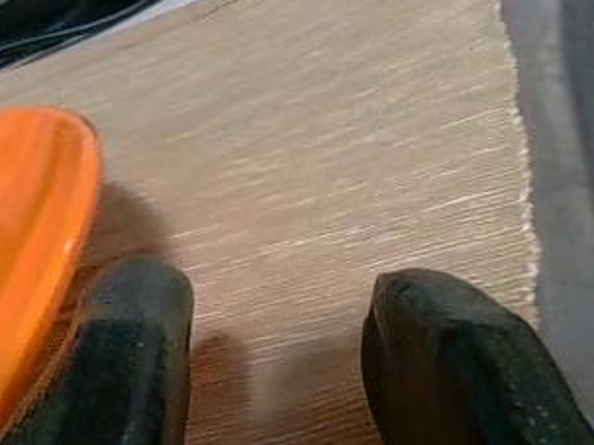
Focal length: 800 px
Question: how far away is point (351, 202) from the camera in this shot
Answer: 173 mm

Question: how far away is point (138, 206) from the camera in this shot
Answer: 216 mm

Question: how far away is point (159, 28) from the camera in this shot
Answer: 343 mm

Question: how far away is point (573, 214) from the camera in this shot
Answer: 147 mm

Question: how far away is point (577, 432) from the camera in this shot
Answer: 68 mm

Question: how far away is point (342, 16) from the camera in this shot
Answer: 260 mm

